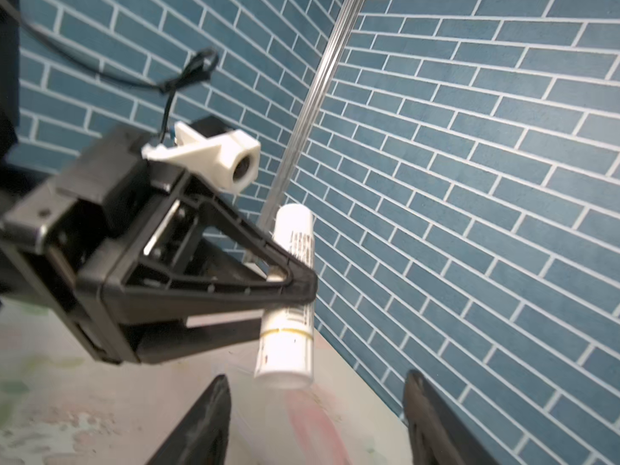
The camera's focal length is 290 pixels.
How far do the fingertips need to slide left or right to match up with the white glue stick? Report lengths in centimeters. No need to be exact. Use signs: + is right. -1
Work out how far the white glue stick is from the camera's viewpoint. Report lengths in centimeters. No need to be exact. 12
